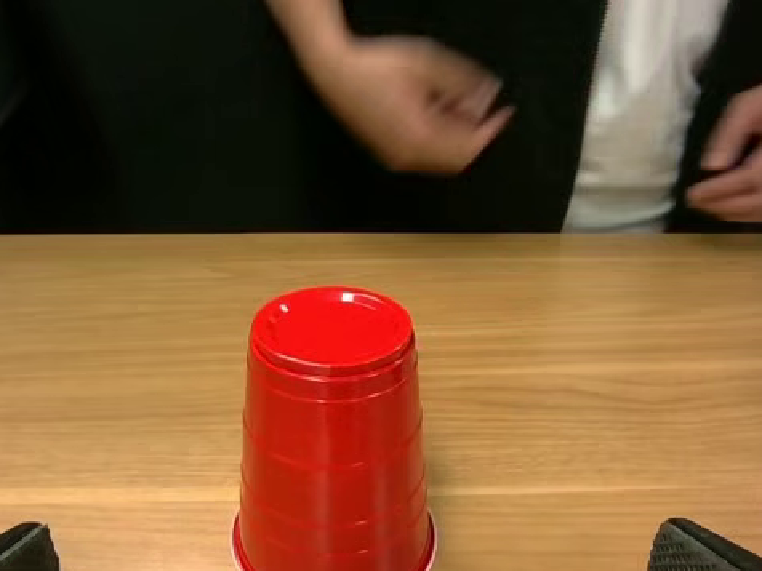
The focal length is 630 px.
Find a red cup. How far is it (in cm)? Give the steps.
Position in the image: (333, 531)
Edges: (244, 454), (421, 454)
Size in the image = 421 − 244 = 177 px
Real size ≈ 7.0 cm
Distance = focal length × real size / size in the image = 630 × 7.0 / 177 = 24.9 cm
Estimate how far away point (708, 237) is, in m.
0.619
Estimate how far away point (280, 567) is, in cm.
25.1
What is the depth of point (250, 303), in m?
0.490
